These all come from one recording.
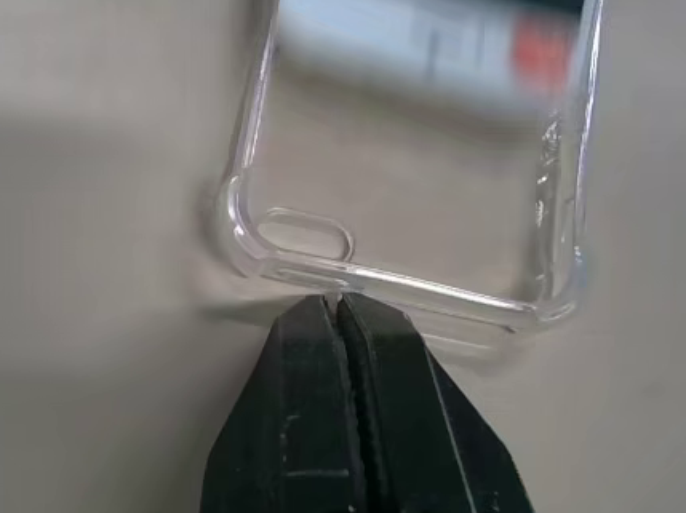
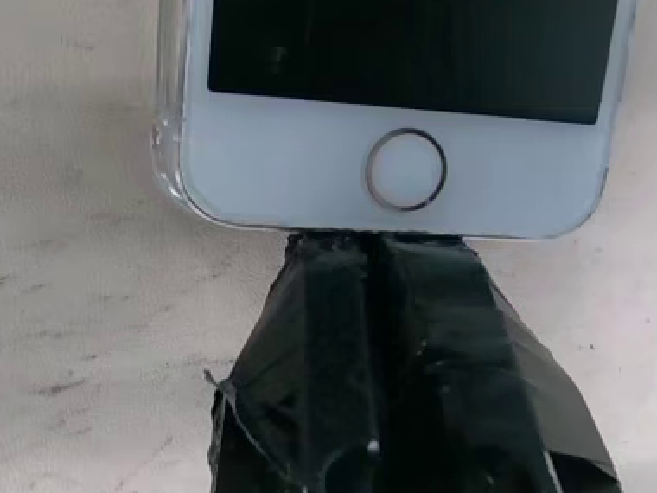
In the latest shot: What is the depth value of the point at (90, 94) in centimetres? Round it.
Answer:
9cm
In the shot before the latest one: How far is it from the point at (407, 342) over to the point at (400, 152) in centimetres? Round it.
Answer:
5cm
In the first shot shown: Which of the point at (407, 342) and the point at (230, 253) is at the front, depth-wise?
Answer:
the point at (407, 342)
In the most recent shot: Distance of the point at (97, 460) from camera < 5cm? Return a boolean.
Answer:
false
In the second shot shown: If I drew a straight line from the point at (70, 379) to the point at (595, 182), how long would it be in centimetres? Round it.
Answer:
8cm
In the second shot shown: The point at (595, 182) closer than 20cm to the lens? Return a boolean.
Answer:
true
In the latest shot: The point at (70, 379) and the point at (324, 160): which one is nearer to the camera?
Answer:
the point at (324, 160)
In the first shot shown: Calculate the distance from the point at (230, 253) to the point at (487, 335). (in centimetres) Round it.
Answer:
5cm
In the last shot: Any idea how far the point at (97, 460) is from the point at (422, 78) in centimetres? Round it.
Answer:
8cm
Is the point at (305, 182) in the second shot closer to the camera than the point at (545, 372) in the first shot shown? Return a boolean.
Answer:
true
